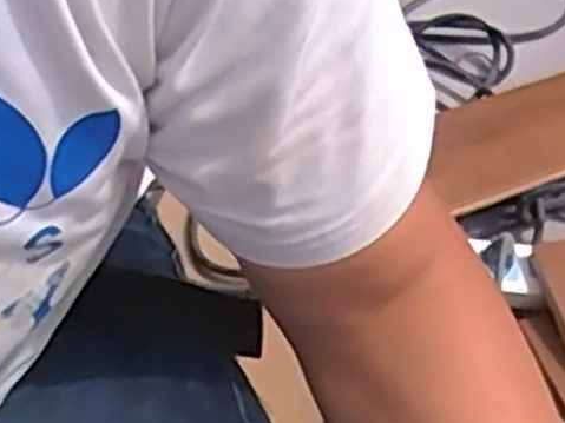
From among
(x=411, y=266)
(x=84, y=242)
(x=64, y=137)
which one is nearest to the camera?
(x=64, y=137)

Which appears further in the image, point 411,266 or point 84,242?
point 411,266

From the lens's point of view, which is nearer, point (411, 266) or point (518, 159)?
point (411, 266)

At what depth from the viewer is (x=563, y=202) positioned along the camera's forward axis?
90.4 centimetres

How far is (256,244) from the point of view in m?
0.339

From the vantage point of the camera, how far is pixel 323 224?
330mm

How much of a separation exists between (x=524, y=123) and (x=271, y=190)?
66.9 cm

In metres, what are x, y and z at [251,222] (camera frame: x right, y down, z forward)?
(-0.010, 0.004, 0.322)

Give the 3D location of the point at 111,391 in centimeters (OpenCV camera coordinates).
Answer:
(-7.2, 7.6, 39.2)

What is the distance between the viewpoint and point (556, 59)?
1111mm

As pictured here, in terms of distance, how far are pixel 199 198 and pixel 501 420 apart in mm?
151

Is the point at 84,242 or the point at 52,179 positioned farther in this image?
the point at 84,242

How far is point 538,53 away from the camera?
111.4 centimetres

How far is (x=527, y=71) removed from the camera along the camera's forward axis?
1.120 meters

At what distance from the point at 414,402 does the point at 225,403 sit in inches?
3.46

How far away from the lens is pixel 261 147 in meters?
0.293

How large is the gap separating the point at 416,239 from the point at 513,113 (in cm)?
59.8

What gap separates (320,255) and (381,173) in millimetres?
38

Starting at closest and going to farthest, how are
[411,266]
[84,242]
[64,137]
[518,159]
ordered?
[64,137], [84,242], [411,266], [518,159]

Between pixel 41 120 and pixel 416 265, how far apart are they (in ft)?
0.586

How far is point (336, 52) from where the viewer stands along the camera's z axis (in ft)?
0.972

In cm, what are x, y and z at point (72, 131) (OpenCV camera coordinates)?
(-6.0, -2.3, 26.9)

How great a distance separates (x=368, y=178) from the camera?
33.0 cm
